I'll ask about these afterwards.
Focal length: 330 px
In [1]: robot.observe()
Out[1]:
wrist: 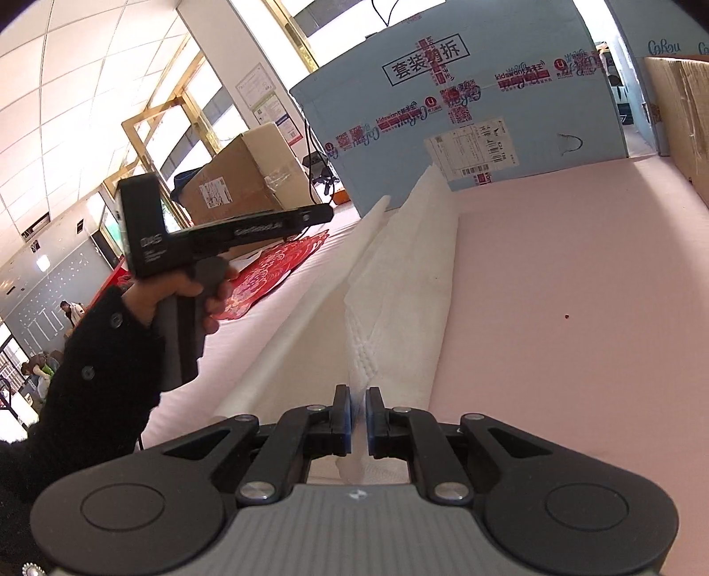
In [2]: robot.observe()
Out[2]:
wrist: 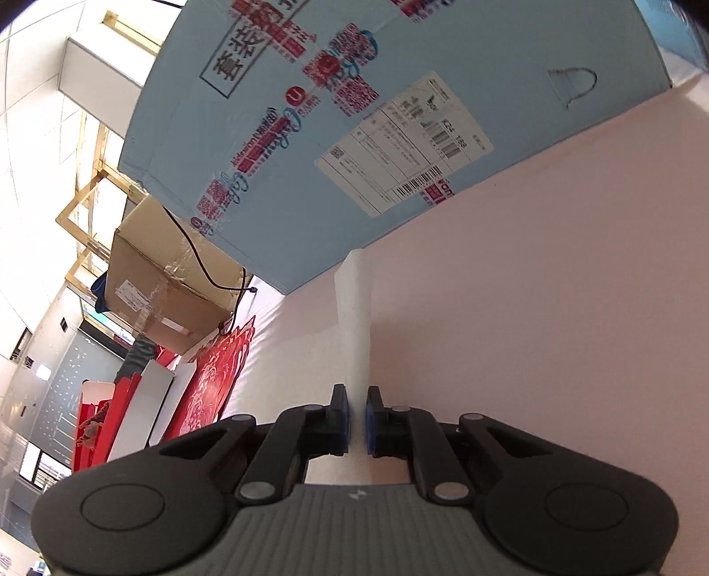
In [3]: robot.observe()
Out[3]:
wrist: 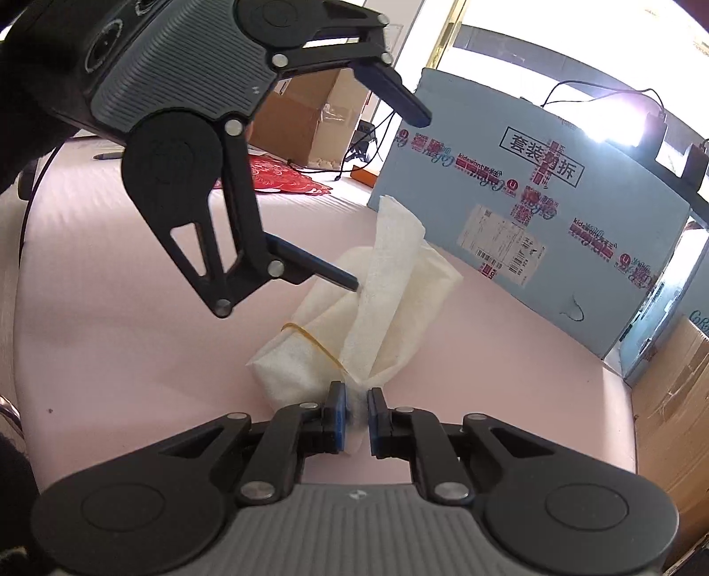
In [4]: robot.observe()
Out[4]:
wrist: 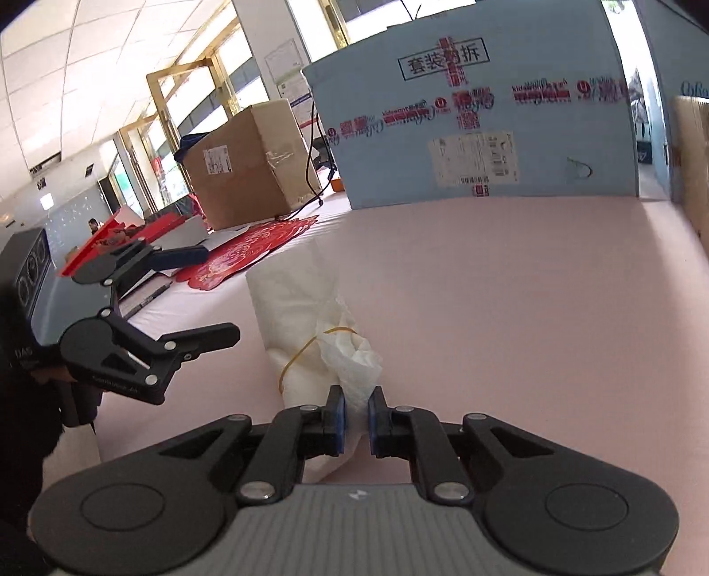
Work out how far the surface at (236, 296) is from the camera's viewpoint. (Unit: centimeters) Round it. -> 41 cm
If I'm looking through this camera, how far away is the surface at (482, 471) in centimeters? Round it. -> 7 cm
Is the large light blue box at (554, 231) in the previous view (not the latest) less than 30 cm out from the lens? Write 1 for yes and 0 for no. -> 0
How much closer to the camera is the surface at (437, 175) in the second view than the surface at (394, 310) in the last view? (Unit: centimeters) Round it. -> 5 cm
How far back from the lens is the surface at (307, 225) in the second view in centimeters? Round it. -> 28 cm
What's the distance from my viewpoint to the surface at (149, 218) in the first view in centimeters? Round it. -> 20 cm
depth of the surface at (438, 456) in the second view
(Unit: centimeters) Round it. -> 7 cm
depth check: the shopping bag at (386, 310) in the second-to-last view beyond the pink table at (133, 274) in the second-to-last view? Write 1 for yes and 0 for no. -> 0
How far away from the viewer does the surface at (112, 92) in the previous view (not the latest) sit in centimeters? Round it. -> 7 cm
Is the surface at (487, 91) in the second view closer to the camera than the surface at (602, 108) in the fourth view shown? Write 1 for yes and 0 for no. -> 1
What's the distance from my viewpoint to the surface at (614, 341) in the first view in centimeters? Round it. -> 15 cm
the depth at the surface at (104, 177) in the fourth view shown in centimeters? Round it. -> 440 cm
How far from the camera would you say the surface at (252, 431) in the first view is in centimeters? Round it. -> 8 cm
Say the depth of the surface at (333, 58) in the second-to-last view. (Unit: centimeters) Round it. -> 12 cm
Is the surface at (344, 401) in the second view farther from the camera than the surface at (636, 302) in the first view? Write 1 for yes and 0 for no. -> 0
